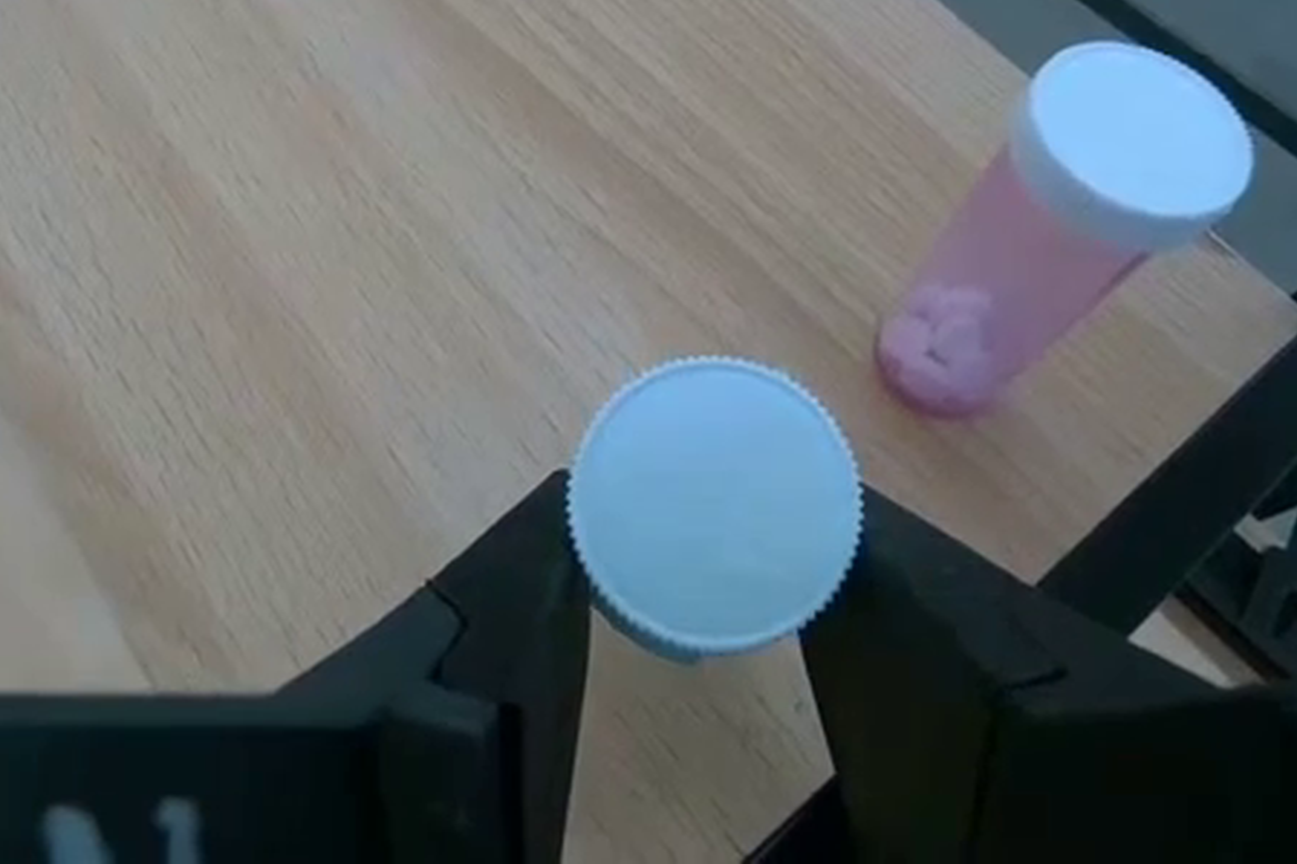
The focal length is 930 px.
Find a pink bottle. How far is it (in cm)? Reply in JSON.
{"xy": [1055, 221], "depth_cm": 10.5}
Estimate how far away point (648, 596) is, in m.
0.08
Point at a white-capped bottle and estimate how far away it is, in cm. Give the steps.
Position in the image: (717, 504)
Edges: (654, 367), (775, 639)
Size in the image = √((775 − 654)² + (639 − 367)²) = 298 px
Real size ≈ 2.5 cm
Distance from the camera = focal length × real size / size in the image = 930 × 2.5 / 298 = 7.8 cm
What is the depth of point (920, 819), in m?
0.07
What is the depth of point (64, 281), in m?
0.15
